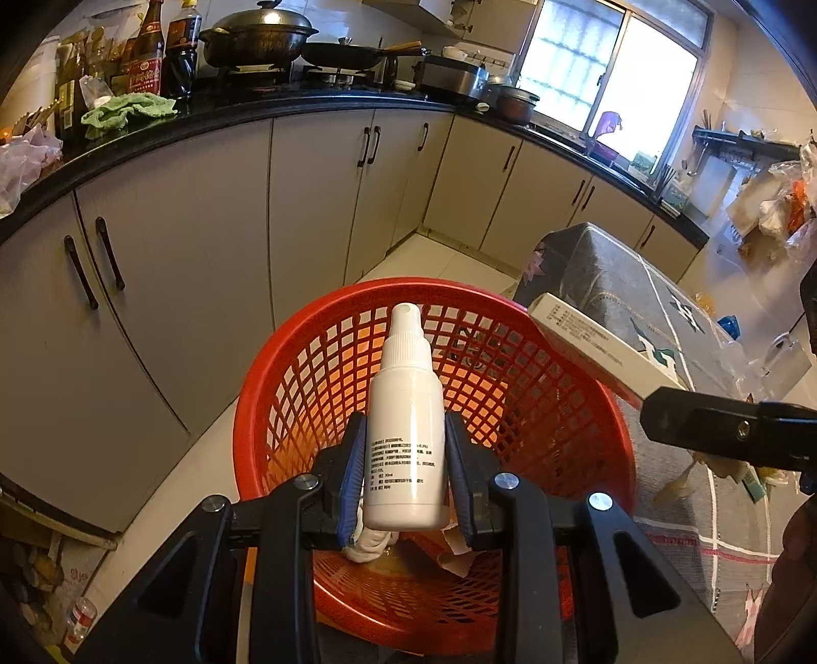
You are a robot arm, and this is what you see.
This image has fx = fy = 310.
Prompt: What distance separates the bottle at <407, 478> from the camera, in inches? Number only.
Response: 3.6

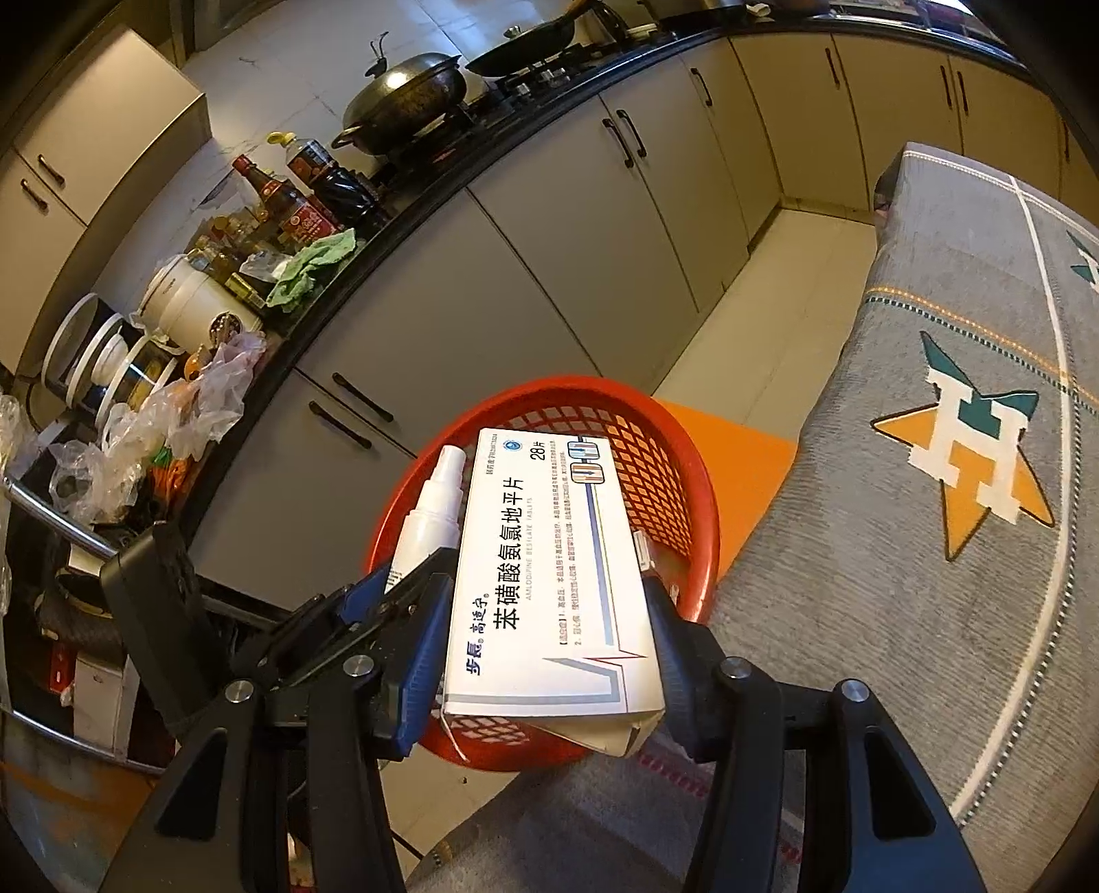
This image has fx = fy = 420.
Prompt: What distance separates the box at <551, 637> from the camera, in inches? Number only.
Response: 3.8

